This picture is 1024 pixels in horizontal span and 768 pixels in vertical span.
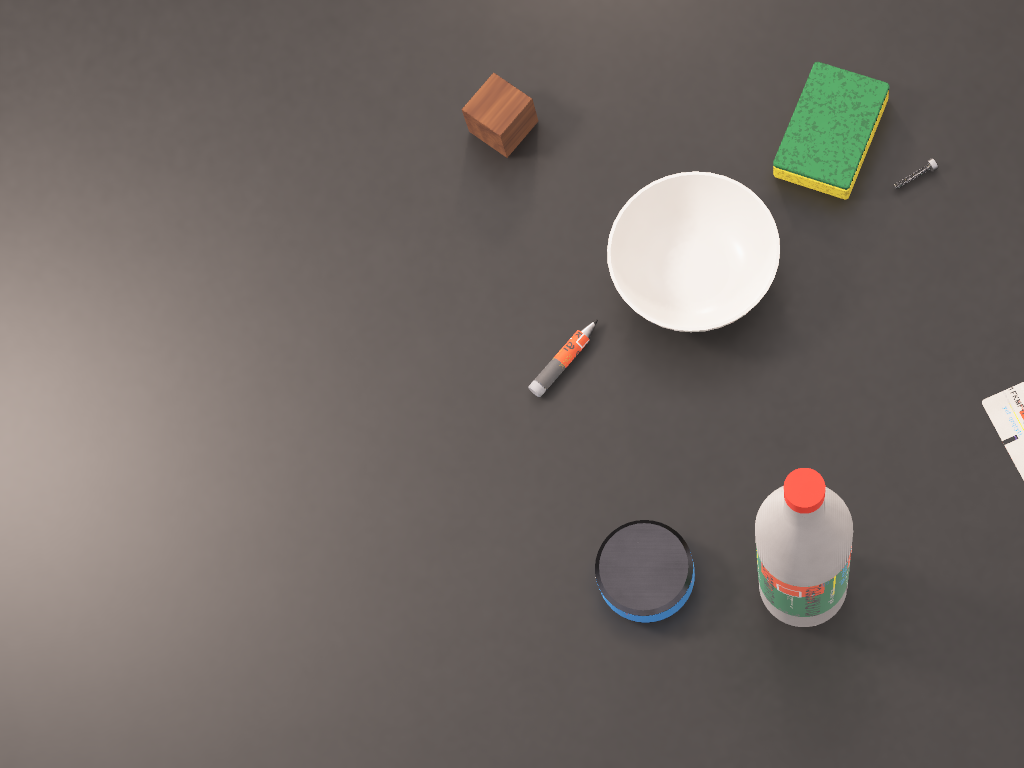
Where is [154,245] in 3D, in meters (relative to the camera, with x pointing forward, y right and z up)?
(1.913, -0.344, 0.133)

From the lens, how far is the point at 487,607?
1752 millimetres

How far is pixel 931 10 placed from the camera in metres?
1.884

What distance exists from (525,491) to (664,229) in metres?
0.277

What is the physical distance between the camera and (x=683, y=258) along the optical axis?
1.831m

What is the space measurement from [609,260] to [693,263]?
89 mm

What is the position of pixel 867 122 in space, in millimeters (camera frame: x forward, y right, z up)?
(1825, 327, 240)

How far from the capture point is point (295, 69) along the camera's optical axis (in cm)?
195.6

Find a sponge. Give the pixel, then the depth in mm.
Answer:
(831,130), 1827 mm

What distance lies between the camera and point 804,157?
1.822 metres

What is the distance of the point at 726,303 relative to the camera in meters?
1.807

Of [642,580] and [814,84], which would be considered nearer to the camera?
[642,580]

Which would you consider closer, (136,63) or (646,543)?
(646,543)

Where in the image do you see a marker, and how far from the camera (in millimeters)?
(562, 360), 1803 millimeters

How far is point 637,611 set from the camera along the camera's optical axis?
1698 millimetres

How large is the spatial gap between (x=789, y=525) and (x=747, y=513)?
0.252 meters

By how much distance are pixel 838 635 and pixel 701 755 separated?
0.513ft

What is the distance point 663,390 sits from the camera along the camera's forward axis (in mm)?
1796

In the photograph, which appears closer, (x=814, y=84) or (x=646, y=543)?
(x=646, y=543)
